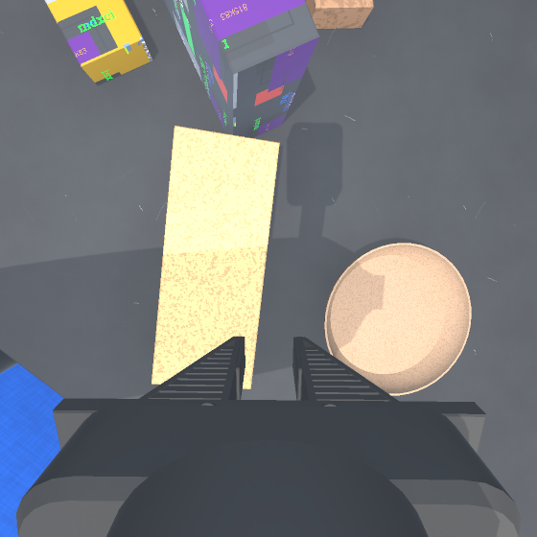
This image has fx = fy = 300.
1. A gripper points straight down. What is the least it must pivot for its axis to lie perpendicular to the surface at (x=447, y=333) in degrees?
53
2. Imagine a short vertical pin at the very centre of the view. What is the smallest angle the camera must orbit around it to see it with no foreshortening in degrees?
81
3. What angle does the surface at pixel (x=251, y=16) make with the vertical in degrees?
90
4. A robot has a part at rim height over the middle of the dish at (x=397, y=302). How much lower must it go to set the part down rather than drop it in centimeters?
1.5
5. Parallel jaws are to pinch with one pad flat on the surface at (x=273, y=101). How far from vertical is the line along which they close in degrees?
90
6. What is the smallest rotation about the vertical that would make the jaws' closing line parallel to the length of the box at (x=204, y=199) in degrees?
84
